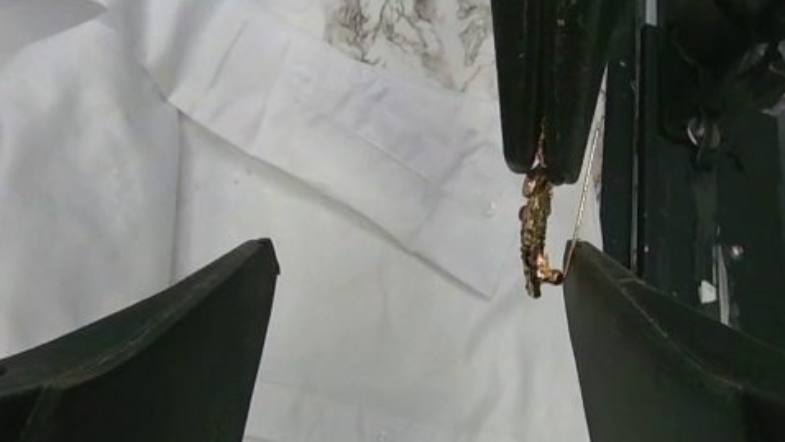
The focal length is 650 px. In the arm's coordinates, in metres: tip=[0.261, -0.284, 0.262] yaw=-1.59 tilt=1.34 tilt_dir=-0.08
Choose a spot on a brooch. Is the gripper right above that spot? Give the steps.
Brooch: at (537, 239)
Going straight down, the gripper lands at: (315, 392)
Error right in the image ≈ 0.018 m
Error up in the image ≈ -0.004 m
Image right, in the arm's axes = (cos(yaw), sin(yaw)) = (cos(-1.59), sin(-1.59)) = (-0.019, -1.000)
Image up, in the arm's axes = (-sin(yaw), cos(yaw)) = (1.000, -0.019)
Move = error right × image right + error up × image up = 0.018 × (-0.019, -1.000) + (-0.004) × (1.000, -0.019) = (-0.004, -0.018) m
Target = tip + move = (0.261, -0.284) + (-0.004, -0.018) = (0.257, -0.302) m
Distance to move = √((-0.004)² + (-0.018)²) = 0.018 m
Lined up (within 0.02 m)? 0.018 < 0.02, so yes
